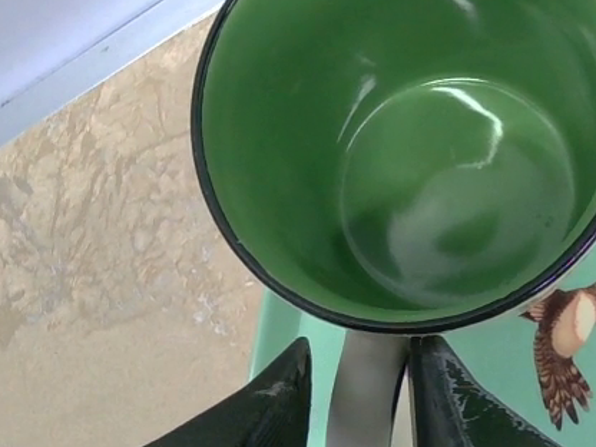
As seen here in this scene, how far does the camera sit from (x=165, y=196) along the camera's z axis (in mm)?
282

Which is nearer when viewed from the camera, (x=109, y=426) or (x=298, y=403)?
(x=298, y=403)

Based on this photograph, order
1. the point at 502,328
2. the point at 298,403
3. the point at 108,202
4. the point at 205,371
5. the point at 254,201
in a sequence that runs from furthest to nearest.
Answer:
the point at 108,202
the point at 205,371
the point at 502,328
the point at 254,201
the point at 298,403

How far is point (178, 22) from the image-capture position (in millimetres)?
294

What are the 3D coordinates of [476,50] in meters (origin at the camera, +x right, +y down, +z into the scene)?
(0.047, -0.045, 0.157)

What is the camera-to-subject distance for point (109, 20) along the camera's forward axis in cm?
30.5

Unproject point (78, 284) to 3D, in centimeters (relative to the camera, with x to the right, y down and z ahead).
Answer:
(-9.5, 2.7, 29.1)

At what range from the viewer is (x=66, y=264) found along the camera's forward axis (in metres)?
0.294

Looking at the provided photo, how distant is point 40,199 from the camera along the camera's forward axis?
1.000 feet

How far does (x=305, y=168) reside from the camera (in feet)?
0.547

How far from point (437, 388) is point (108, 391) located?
201 millimetres

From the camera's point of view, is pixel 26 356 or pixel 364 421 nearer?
pixel 364 421

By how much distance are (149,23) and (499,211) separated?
20.5 centimetres

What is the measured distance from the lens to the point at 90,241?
0.292 m

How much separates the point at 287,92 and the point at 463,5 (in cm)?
4.9

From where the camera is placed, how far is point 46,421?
286mm

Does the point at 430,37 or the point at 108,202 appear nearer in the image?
the point at 430,37

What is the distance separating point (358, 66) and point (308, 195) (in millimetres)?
37

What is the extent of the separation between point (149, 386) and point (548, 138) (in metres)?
0.195

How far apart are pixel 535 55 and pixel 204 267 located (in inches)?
6.64

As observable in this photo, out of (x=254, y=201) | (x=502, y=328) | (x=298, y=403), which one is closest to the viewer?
(x=298, y=403)

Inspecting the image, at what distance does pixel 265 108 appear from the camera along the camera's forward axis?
0.157m

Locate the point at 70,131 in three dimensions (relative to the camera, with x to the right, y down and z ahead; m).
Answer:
(-0.102, -0.042, 0.305)
